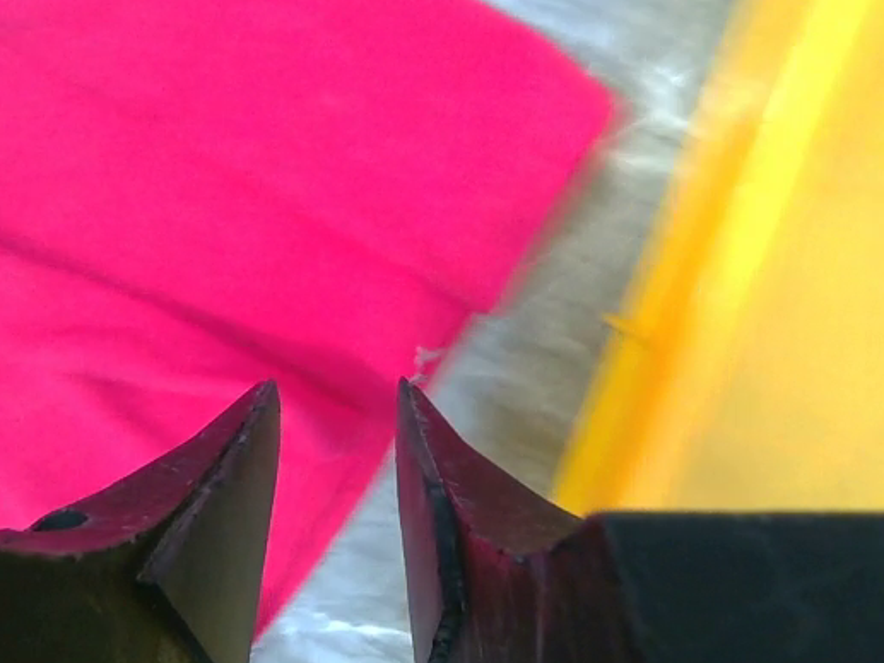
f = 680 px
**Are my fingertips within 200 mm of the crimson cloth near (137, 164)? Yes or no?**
yes

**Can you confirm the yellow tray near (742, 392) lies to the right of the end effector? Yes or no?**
yes

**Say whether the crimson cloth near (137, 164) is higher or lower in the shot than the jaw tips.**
higher

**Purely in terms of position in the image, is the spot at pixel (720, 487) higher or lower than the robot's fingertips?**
lower

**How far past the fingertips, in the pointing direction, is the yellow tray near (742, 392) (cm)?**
3.7 cm

